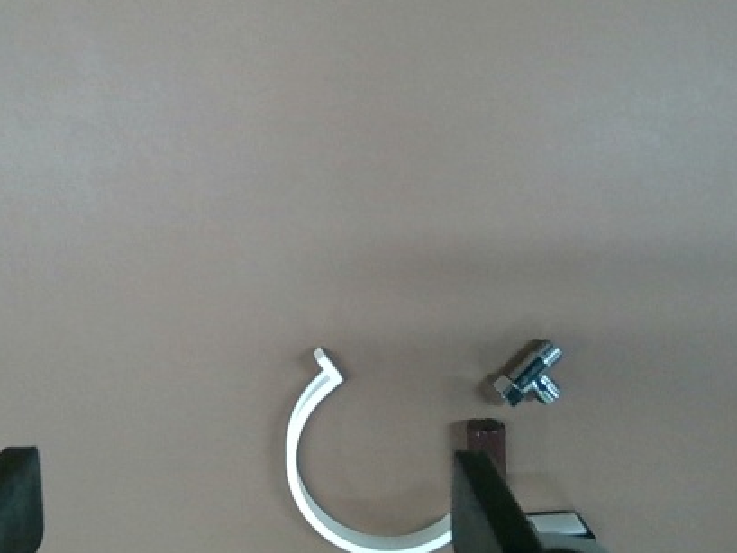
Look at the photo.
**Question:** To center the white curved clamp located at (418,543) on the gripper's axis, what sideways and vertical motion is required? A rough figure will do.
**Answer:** Right by 4 inches / down by 9 inches.

